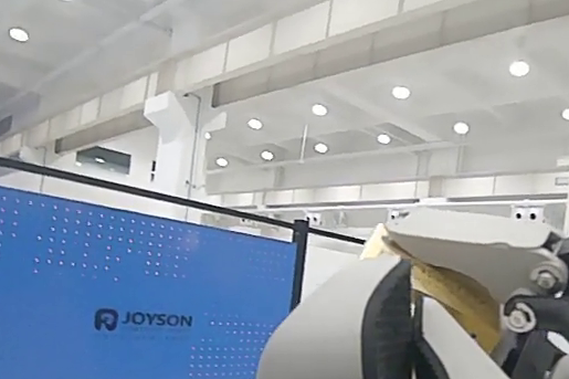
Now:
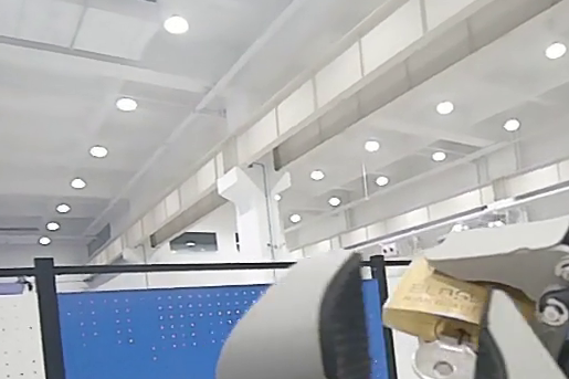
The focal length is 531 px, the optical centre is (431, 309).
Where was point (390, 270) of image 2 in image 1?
[313, 237]
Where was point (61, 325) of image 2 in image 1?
out of view
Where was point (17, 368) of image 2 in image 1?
out of view
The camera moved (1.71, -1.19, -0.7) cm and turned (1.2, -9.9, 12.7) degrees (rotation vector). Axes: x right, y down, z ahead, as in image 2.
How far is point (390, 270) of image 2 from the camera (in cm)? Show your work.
Same point in image 1: (313, 237)
Lens distortion: small
With the camera's turn undone = (313, 237) rotated by (-1.2, 9.9, -12.7) degrees = (395, 267)
Shift in x = 395 - 390 = 5 px, too small to triangulate
Depth by eye ≈ 281.3 cm
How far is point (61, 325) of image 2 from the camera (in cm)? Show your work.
Same point in image 1: out of view, so can't triangulate
Depth by eye ≈ 179.5 cm
